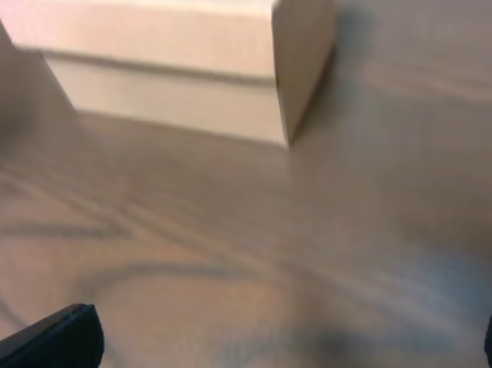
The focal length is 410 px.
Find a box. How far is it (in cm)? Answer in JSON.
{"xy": [186, 43], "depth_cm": 23.5}
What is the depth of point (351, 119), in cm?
30.5
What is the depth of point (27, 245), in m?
0.262
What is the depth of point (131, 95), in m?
0.291
